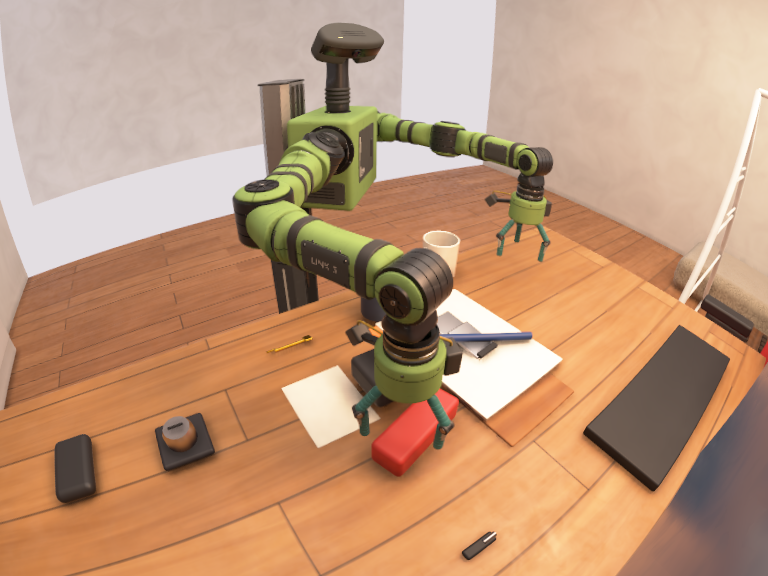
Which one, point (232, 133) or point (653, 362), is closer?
point (653, 362)

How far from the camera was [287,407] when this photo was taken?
60.9 centimetres

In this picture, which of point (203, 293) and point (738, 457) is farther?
point (203, 293)

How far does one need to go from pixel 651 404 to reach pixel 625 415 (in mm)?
70

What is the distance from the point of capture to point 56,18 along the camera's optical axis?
2.847m

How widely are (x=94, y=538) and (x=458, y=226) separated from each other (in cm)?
294.4

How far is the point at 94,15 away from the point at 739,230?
23.370ft

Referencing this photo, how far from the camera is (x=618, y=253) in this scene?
275.4 centimetres

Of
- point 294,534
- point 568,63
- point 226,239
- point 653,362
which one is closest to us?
point 294,534

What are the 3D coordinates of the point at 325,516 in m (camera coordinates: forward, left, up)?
(0.455, 0.076, -0.298)

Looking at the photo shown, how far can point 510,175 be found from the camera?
14.022 ft

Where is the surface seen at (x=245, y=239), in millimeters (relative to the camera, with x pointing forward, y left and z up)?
(539, 197, 69)

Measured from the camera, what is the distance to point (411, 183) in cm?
385.9

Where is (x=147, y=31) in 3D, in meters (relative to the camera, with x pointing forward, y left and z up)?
(3.670, 3.005, 3.259)

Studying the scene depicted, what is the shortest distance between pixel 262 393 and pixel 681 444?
2.350ft

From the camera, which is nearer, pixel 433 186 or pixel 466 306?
pixel 466 306

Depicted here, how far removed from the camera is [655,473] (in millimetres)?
457

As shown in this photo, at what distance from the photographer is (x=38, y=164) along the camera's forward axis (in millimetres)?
3604

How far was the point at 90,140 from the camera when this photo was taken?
3930 mm

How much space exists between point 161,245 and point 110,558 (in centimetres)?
280.6

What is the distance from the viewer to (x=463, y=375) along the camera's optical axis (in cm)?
65.9

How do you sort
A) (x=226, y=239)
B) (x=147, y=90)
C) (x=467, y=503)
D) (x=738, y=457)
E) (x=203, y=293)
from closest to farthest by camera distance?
(x=738, y=457) → (x=467, y=503) → (x=203, y=293) → (x=226, y=239) → (x=147, y=90)

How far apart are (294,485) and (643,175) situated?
144.57 inches
